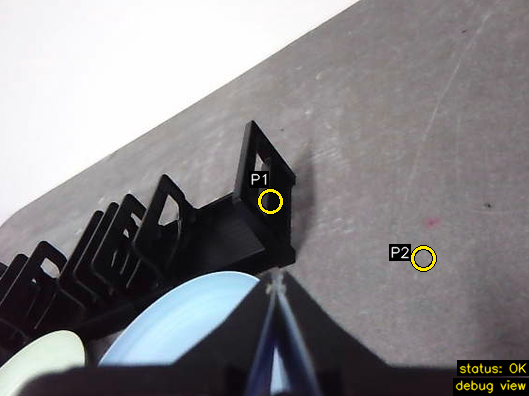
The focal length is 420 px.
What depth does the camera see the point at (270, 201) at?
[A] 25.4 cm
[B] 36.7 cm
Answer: [B] 36.7 cm
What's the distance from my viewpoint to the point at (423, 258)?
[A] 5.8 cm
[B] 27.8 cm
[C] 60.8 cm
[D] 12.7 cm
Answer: [B] 27.8 cm
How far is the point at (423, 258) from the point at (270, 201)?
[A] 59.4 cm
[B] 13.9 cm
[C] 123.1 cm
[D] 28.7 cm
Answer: [B] 13.9 cm
